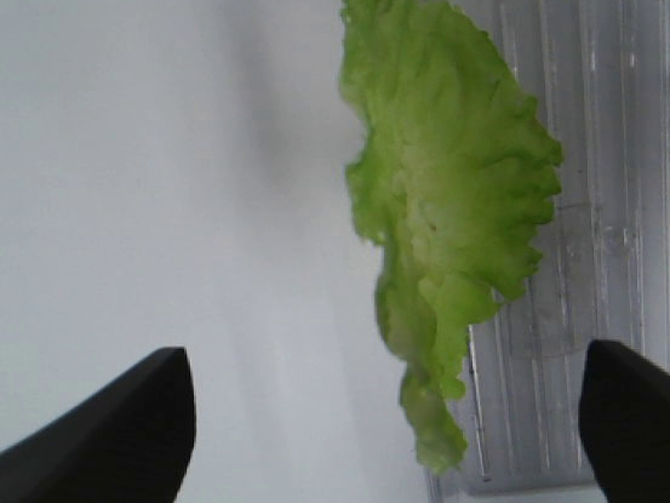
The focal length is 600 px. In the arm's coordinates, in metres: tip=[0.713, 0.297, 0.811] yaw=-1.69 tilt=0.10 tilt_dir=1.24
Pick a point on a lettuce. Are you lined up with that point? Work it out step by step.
Lettuce: pixel (453, 183)
Going straight down, the gripper lands at: (405, 243)
Error right in the image ≈ 0.014 m
Error up in the image ≈ 0.026 m
Image right, in the arm's axes = (cos(yaw), sin(yaw)) = (cos(-1.69), sin(-1.69)) = (-0.119, -0.993)
Image up, in the arm's axes = (-sin(yaw), cos(yaw)) = (0.993, -0.119)
Move = error right × image right + error up × image up = 0.014 × (-0.119, -0.993) + 0.026 × (0.993, -0.119) = (0.024, -0.017) m
Goal = tip + move = (0.713, 0.297) + (0.024, -0.017) = (0.737, 0.280) m
Distance to move = √(0.024² + (-0.017)²) = 0.029 m
Lined up (within 0.02 m)? 0.029 ≥ 0.02, so no
